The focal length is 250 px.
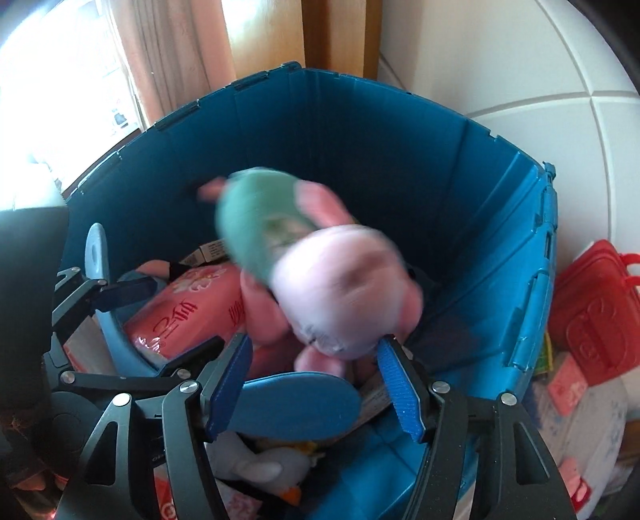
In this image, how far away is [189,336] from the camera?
140 millimetres

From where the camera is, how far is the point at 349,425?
13.0cm

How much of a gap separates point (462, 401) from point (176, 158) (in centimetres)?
35.4

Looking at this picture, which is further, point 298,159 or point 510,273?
point 298,159

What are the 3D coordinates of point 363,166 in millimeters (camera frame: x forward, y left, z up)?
(373, -74, 171)

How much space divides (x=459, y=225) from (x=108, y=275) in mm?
412

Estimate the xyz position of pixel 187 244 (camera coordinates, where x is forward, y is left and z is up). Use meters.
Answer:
(0.353, 0.208, 0.043)

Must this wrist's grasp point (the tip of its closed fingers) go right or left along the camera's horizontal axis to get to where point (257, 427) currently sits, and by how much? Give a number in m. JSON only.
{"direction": "left", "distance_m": 0.036}

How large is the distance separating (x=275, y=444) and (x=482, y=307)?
0.208 meters

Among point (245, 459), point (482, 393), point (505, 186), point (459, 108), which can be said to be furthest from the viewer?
point (459, 108)

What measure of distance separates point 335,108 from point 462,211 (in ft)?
0.805

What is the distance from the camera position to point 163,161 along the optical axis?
0.243m

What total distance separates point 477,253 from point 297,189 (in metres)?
0.240

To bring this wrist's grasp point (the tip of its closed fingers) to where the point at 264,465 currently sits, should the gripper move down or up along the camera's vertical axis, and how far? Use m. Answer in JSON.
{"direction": "down", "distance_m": 0.104}

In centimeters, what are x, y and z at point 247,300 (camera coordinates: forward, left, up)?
(18.5, 5.4, -2.2)

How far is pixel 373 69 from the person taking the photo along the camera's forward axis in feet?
1.213

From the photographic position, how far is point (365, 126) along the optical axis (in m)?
0.313

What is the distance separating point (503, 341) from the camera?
0.322 feet

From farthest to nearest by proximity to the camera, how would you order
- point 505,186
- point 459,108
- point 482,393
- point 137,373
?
point 459,108 → point 505,186 → point 137,373 → point 482,393

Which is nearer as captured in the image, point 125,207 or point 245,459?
point 245,459

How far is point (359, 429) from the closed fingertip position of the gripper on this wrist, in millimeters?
137

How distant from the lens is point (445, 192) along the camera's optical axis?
0.300 metres

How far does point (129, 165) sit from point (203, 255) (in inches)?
5.96

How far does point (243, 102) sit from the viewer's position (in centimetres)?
27.1

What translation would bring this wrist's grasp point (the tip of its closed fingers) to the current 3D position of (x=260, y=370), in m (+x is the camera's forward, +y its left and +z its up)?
(0.054, 0.047, -0.043)

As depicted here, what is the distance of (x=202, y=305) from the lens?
6.35 inches
